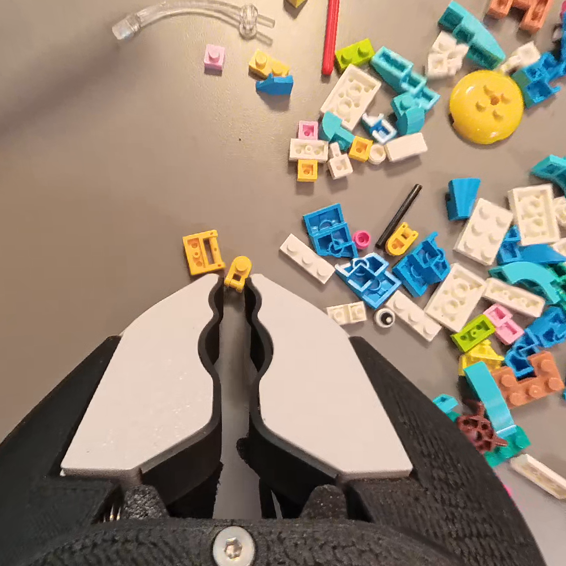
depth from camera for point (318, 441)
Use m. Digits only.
0.068
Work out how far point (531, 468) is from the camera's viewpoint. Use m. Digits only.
0.158
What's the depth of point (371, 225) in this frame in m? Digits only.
0.163
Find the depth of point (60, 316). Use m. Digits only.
0.138
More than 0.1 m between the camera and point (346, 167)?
Yes
